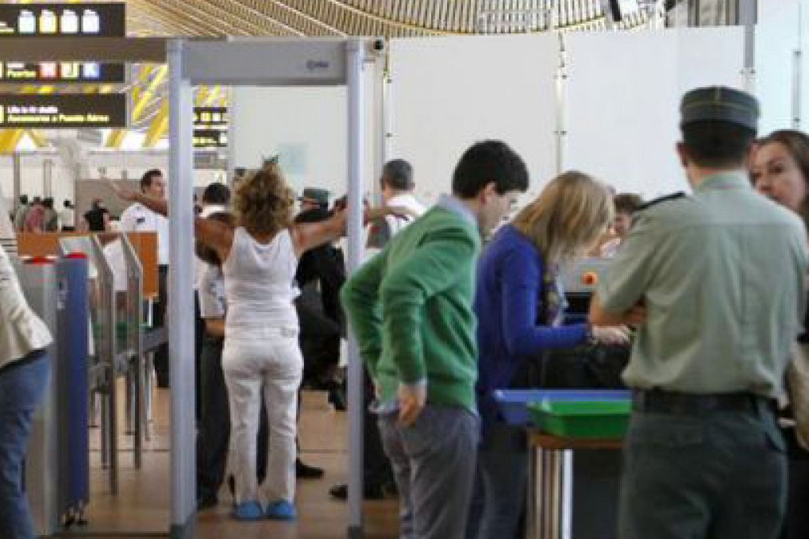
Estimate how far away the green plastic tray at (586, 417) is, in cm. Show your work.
Opposite edges: (532, 420), (629, 419)
Real size ≈ 24.5 cm
Apparent size = √((629 - 532)² + (420 - 419)²) = 97 px
Focal length ≈ 1790 px
Distance from the camera = focal length × real size / apparent size = 1790 × 24.5 / 97 = 452.1 cm
